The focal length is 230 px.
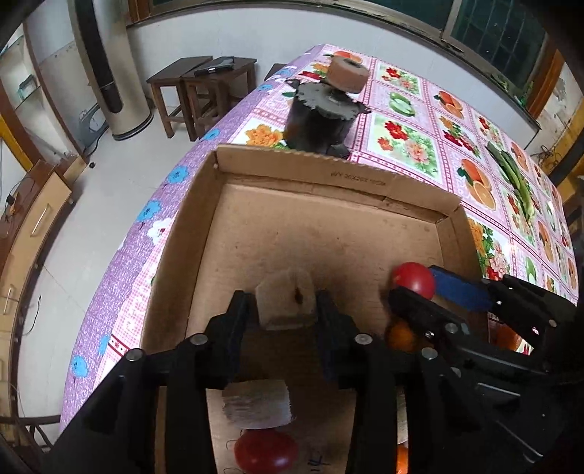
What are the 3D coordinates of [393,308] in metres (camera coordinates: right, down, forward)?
(0.067, 0.041, 0.118)

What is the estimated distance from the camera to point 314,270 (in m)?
0.143

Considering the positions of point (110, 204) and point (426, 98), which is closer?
point (426, 98)

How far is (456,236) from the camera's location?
14.8 cm

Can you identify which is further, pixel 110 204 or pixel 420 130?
pixel 110 204

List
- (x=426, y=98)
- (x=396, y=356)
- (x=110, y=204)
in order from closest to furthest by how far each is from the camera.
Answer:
(x=396, y=356) < (x=426, y=98) < (x=110, y=204)

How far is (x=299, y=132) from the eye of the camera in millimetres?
177

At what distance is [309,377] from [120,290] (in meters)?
0.137

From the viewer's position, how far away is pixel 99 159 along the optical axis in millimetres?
1199

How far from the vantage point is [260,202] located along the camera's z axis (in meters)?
0.162

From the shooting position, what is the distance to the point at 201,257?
0.139 meters

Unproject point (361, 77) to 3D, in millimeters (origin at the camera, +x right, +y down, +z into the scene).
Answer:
(62, -125, 133)

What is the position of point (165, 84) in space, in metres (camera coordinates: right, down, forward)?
(-0.631, -0.842, 0.891)

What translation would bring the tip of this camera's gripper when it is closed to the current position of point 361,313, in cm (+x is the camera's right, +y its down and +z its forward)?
(5.2, 1.3, 0.3)

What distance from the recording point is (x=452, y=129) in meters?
0.274

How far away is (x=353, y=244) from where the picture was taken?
0.507 feet

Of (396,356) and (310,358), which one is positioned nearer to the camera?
(396,356)

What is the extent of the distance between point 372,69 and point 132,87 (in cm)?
160.1

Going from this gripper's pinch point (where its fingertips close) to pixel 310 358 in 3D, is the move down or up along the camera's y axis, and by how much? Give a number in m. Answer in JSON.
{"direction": "down", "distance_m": 0.035}

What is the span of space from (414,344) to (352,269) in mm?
66

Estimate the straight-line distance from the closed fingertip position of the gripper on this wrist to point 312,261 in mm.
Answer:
33

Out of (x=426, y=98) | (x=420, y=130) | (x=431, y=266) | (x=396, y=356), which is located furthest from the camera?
(x=426, y=98)

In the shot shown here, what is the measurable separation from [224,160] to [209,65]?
1.204 metres

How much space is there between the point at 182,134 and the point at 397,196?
1521mm

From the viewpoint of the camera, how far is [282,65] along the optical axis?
3.140 feet

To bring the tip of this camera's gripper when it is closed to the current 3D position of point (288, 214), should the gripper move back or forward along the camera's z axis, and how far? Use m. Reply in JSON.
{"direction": "forward", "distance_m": 0.030}

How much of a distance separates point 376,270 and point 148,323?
0.144 meters
